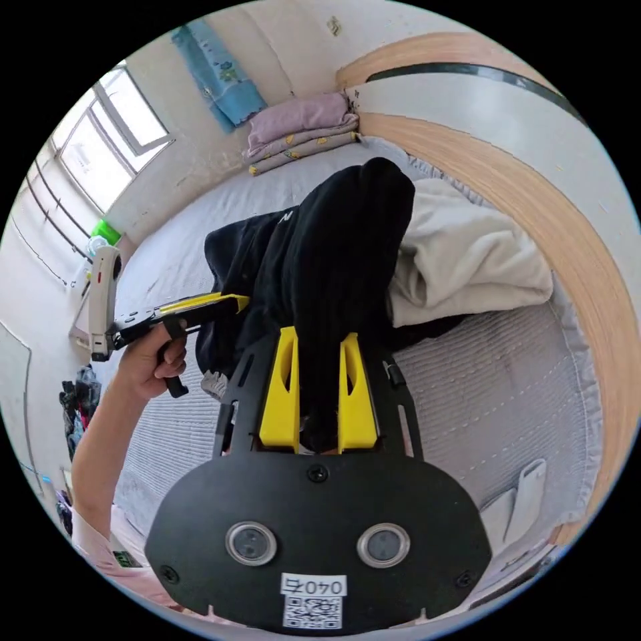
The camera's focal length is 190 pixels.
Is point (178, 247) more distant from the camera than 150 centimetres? nope
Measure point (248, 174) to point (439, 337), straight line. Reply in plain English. Best guess: 175.8 centimetres.
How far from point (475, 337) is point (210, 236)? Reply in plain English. Best guess: 66.0 centimetres.
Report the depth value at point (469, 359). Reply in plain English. About 25.3 centimetres.
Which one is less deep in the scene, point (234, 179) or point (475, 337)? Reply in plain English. That would be point (475, 337).
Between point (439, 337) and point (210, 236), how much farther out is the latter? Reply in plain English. Around 14.6 centimetres, I think.
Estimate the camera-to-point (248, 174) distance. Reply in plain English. Looks like 116.8 centimetres.
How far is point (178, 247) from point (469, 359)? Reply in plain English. Straight line: 137.4 centimetres.
